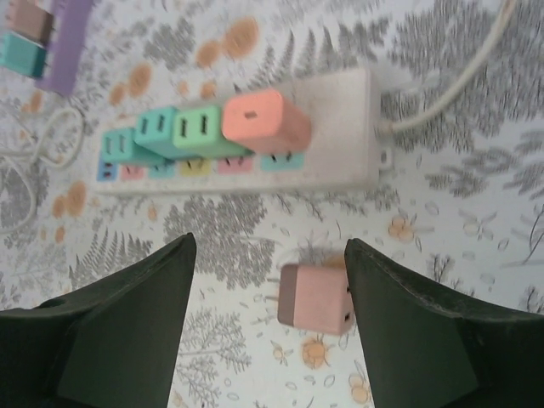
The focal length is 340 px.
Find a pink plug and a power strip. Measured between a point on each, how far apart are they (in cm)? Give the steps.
Pink plug: at (314, 297), depth ≈ 21.2 cm
Power strip: at (340, 98), depth ≈ 21.7 cm
Offset across the image ≈ 13.0 cm
Depth offset = 21.7 − 21.2 = 0.5 cm
Total distance = √(offset across the image² + depth offset²) = √(13.0² + 0.5²) = 13.0 cm
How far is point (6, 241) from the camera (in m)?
0.519
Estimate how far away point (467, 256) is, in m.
0.194
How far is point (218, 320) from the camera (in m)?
0.284
